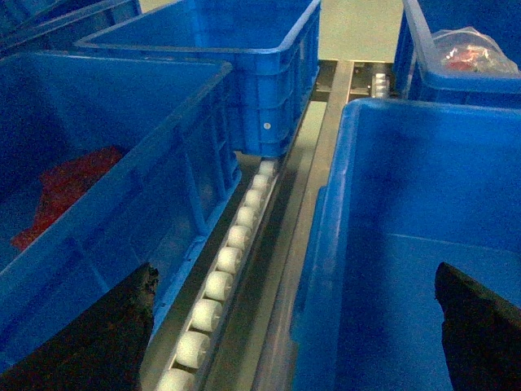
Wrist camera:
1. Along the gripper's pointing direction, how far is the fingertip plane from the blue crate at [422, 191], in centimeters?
Roughly 22.2 centimeters
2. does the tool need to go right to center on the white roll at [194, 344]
No
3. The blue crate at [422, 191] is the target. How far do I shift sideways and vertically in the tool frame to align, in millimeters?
151 millimeters to the right, 93 millimeters down
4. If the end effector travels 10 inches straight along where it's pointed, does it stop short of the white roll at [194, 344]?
No
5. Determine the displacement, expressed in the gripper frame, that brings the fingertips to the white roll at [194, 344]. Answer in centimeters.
7.9 centimeters to the left, 21.0 centimeters down, 13.0 centimeters forward
